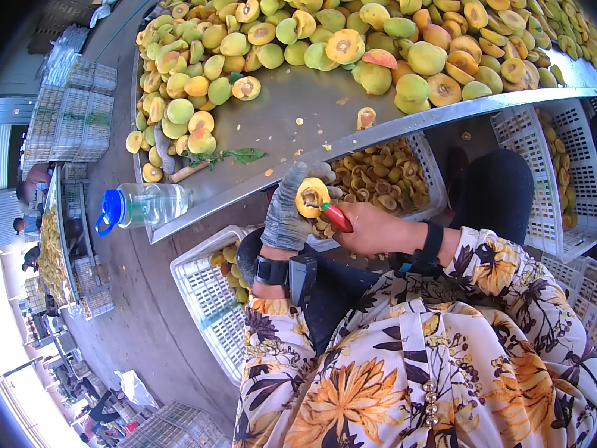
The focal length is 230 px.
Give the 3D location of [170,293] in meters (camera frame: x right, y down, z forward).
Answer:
(-0.763, 0.401, 1.166)

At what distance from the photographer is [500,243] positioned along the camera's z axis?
205 millimetres

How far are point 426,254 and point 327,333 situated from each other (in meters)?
0.241

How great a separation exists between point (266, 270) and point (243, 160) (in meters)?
0.245

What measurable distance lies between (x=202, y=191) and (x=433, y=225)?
1.535 feet

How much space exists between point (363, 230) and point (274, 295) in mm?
152

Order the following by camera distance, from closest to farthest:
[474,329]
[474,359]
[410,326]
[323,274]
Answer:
1. [474,359]
2. [474,329]
3. [410,326]
4. [323,274]

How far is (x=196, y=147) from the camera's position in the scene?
44.1 centimetres

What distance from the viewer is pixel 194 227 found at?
1015 millimetres

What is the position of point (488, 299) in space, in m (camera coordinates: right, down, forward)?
(0.266, 0.105, 0.227)

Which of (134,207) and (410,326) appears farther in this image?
(134,207)

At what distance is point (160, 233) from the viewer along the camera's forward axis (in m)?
0.485

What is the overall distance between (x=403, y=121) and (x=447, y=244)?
191 mm

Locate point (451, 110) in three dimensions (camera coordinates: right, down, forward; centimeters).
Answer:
(23.6, -18.1, 26.9)

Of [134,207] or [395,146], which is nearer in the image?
[134,207]

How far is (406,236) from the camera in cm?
25.7

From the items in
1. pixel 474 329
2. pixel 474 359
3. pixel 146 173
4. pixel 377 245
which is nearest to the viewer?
pixel 474 359

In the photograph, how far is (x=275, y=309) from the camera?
1.011 ft

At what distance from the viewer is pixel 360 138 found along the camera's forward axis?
0.323 m

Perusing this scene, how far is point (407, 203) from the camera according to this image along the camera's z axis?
518 millimetres

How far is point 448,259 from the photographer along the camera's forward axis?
9.16 inches

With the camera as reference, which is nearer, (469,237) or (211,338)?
(469,237)

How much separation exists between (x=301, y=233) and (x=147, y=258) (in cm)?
130.2
